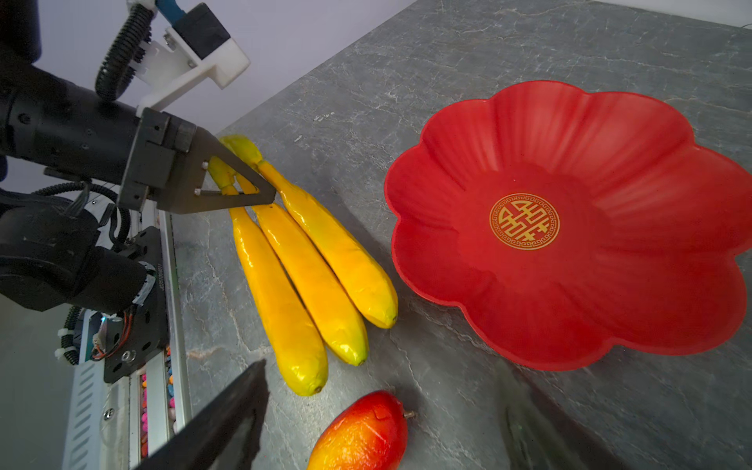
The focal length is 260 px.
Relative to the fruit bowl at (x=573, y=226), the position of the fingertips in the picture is lower.
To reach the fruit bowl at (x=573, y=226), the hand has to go right.
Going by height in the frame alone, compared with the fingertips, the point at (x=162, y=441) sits lower.
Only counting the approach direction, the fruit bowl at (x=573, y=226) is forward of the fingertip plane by 0.15 m.
